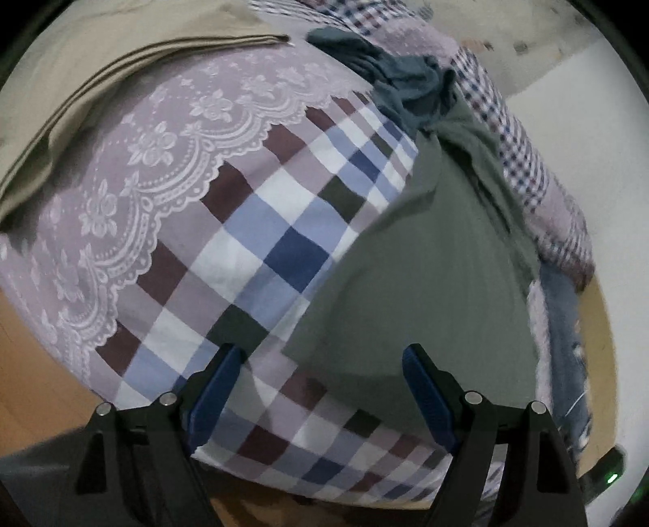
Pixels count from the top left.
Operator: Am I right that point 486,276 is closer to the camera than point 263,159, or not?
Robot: nope
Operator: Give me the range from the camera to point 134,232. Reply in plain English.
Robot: Roughly 3.3 inches from the viewpoint.
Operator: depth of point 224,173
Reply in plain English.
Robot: About 4.1 inches from the camera.
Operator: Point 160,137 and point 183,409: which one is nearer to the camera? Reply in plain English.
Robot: That would be point 183,409.
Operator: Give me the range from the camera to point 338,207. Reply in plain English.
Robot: Looks like 5.3 inches.
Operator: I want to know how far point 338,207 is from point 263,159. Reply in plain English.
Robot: About 1.9 inches, straight-line.
